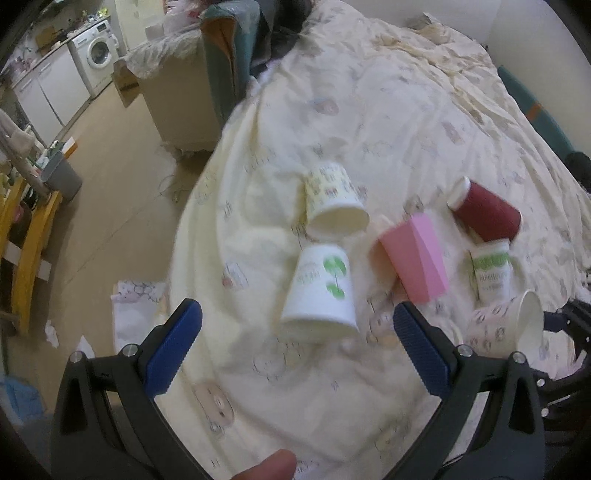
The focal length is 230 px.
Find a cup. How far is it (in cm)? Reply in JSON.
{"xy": [318, 309], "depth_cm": 16.8}
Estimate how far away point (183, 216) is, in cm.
27.4
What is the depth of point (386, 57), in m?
0.58
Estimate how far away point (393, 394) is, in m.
0.18
